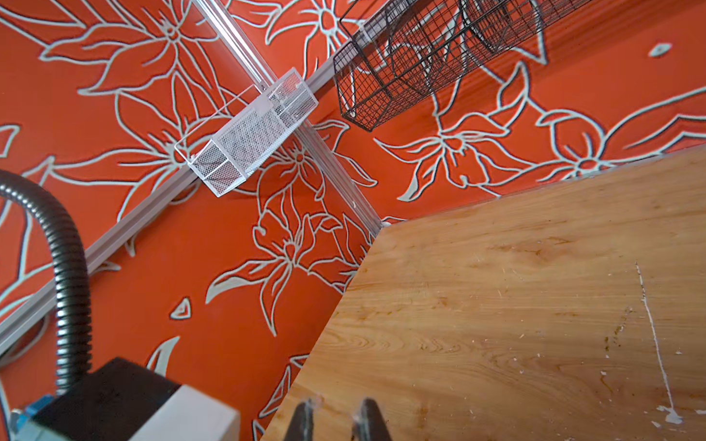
Prompt: What is the depth value of the point at 282,297?
Response: 72.6 cm

Prompt: What depth would a depth sensor at the camera report for the point at 571,322?
Response: 40.2 cm

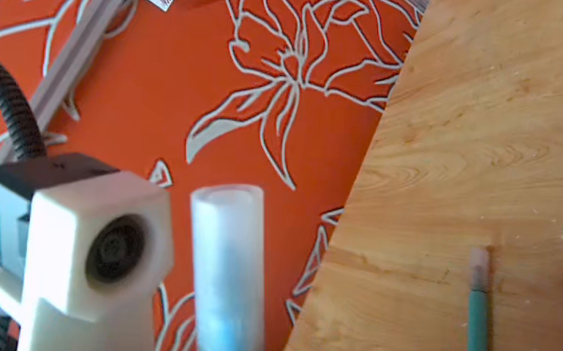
Prompt: What is the depth value of the point at 295,61?
Response: 77.6 cm

Prompt: What depth would a depth sensor at the camera report for the point at 446,225?
Response: 50.9 cm

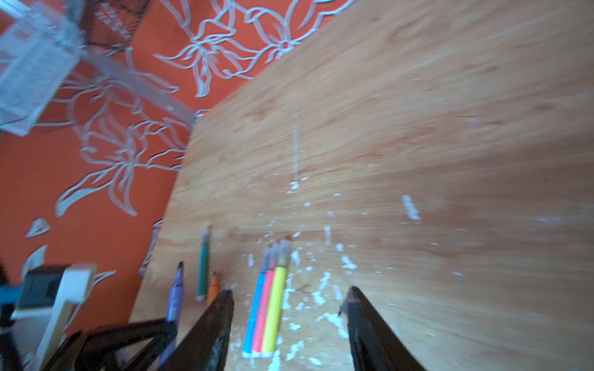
Prompt: What is the depth value of the point at 190,233?
Response: 52.6 cm

Prompt: What depth would a depth sensor at the camera report for the point at 368,64?
Response: 33.5 cm

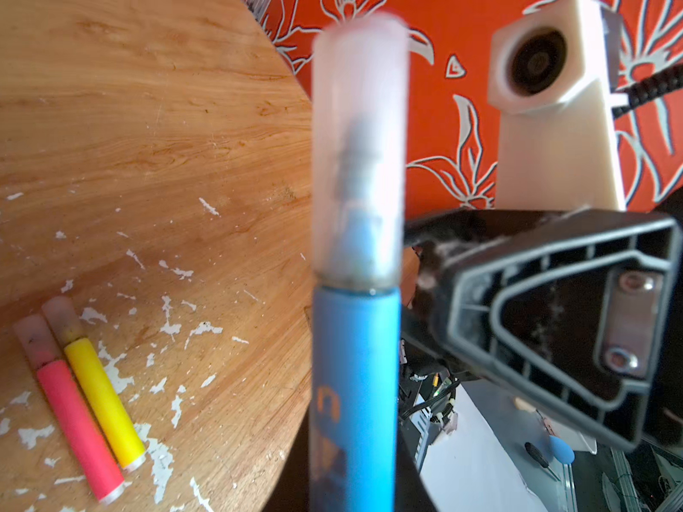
Prompt: What is the depth value of the point at 477,42?
Response: 52.8 cm

Prompt: What depth would a depth sensor at the camera report for the point at 614,34?
Response: 10.5 cm

